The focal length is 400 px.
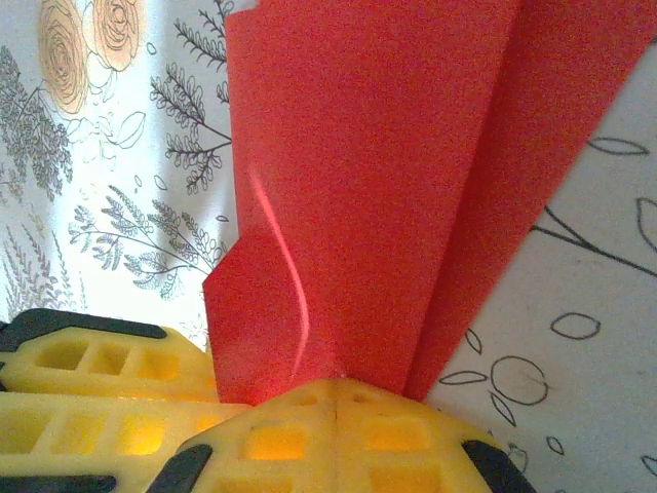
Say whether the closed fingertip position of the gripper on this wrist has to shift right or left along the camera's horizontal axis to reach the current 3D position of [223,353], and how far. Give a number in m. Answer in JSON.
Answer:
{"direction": "left", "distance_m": 0.032}

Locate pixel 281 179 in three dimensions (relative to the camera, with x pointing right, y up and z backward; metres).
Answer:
(-0.011, 0.014, -0.086)

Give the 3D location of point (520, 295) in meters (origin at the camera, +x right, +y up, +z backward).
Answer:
(0.030, -0.008, -0.064)

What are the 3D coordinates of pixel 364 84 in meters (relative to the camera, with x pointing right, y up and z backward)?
(0.006, 0.027, -0.068)

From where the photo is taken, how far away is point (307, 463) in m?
0.059

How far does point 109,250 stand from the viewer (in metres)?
0.153

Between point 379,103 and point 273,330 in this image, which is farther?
point 273,330

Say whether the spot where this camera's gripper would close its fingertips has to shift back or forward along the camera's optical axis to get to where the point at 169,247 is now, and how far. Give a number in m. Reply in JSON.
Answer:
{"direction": "forward", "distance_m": 0.032}

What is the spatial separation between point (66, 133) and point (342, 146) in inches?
5.30

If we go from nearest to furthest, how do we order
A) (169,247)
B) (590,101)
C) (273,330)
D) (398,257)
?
(590,101) < (398,257) < (273,330) < (169,247)

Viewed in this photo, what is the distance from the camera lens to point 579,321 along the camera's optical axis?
0.195 feet

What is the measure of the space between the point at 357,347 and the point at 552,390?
1.43 inches

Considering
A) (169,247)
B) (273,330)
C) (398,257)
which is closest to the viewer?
(398,257)

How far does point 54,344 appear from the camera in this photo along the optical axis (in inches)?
4.07

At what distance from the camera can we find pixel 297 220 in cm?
8.6

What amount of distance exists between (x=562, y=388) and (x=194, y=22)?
10.9cm

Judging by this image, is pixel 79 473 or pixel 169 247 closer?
pixel 79 473

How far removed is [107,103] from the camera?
130 mm

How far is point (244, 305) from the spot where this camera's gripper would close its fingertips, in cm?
3.4

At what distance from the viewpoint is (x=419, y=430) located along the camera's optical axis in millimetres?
70

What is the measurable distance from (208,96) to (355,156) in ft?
0.158

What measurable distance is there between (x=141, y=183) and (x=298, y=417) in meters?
0.093

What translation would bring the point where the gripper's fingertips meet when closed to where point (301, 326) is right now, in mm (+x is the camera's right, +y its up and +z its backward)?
(-8, 17, 0)

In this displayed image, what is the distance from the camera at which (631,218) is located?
2.08 inches

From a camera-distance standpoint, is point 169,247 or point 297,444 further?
point 169,247

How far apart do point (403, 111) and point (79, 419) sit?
0.304 ft

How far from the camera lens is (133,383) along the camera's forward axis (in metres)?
0.099
